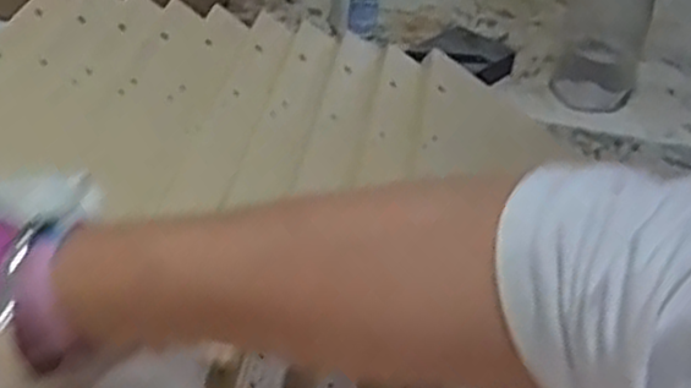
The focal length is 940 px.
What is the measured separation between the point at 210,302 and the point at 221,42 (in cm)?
34.1

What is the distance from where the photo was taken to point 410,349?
0.342 metres

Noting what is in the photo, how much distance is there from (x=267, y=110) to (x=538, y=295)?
322 millimetres

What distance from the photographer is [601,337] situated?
28.5 centimetres

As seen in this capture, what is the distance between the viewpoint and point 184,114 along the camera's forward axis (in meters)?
0.583

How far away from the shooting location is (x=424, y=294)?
338 millimetres

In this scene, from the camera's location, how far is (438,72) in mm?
663

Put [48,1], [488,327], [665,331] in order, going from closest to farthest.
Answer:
[665,331] < [488,327] < [48,1]

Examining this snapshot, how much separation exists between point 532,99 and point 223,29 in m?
0.365

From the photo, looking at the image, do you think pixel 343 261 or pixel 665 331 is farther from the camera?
pixel 343 261

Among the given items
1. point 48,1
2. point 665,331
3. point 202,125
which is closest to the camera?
point 665,331

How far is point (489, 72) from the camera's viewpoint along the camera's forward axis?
91.4 centimetres

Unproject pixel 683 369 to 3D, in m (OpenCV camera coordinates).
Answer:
(0.092, 0.048, 0.258)

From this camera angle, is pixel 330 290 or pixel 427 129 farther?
pixel 427 129

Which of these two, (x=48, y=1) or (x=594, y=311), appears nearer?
(x=594, y=311)

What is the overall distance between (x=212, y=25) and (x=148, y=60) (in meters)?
0.072

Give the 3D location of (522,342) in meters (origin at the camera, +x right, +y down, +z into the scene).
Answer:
(0.059, 0.049, 0.314)

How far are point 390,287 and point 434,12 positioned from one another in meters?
0.759

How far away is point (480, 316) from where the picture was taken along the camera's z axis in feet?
1.085

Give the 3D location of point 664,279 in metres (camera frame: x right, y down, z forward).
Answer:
(0.091, 0.024, 0.270)

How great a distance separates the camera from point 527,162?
0.605m

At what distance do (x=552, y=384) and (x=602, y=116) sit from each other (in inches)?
23.29

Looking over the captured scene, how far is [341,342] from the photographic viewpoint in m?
0.345
